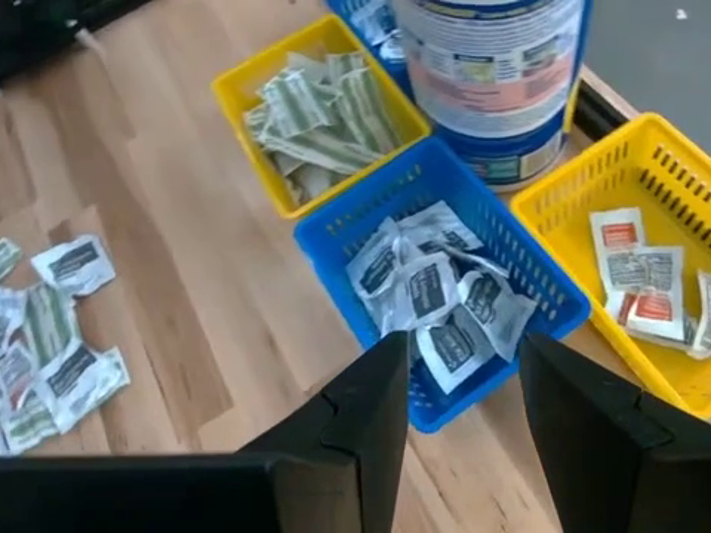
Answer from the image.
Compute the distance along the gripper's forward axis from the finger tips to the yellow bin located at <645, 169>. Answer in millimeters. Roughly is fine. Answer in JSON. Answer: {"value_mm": 228}
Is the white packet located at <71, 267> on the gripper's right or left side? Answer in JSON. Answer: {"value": "left"}
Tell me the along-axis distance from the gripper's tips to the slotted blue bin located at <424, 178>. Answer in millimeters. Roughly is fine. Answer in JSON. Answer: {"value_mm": 235}
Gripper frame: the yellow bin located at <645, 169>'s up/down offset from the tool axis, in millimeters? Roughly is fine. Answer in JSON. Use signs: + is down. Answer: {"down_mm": -4}
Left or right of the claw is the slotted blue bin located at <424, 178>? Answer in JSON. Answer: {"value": "left"}
